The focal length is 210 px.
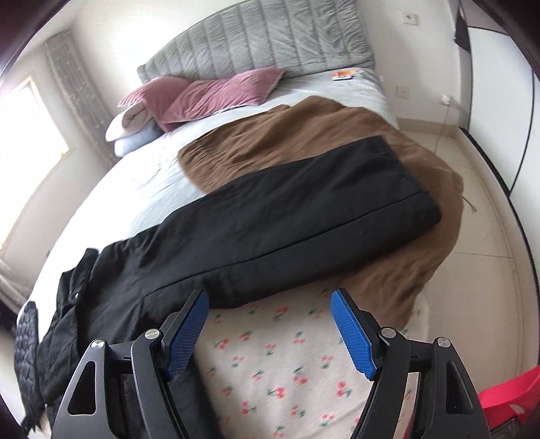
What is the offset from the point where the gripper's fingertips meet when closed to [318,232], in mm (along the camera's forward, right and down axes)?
(70, 46, -37)

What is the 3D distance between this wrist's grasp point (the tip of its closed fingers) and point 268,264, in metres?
0.08

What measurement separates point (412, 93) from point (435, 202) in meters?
1.38

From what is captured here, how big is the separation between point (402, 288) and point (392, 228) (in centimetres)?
5.6

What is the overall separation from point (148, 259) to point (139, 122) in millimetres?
1264

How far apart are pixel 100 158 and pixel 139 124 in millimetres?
1406

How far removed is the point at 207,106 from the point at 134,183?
1.911 ft

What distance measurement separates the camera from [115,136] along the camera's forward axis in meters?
1.10

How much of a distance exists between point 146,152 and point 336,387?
1.30 m

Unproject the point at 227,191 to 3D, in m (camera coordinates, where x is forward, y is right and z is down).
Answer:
(0.298, -0.062, -0.061)

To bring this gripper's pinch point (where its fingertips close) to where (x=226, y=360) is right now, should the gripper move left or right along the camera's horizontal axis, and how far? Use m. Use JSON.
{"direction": "left", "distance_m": 0.050}

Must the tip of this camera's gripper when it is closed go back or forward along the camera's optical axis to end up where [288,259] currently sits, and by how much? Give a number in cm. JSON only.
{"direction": "forward", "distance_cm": 7.0}

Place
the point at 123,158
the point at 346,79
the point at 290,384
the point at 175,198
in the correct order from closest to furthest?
the point at 290,384
the point at 175,198
the point at 346,79
the point at 123,158

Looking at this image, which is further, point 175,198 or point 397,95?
point 397,95

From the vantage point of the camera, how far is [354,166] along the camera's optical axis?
0.723ft

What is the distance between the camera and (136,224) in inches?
18.39

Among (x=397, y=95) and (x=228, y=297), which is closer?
(x=228, y=297)

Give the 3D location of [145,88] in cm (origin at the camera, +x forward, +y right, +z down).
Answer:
(97.7, -85.2, -99.0)

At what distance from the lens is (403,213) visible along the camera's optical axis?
170mm

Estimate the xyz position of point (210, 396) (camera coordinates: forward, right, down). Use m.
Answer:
(0.175, -0.067, 0.184)

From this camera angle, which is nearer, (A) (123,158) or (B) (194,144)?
(B) (194,144)

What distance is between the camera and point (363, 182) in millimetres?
206

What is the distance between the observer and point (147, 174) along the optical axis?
703 millimetres

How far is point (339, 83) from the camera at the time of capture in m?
0.75

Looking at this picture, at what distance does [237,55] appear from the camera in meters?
0.95

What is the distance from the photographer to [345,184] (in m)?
0.21

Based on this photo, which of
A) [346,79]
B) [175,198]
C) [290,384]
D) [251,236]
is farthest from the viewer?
[346,79]
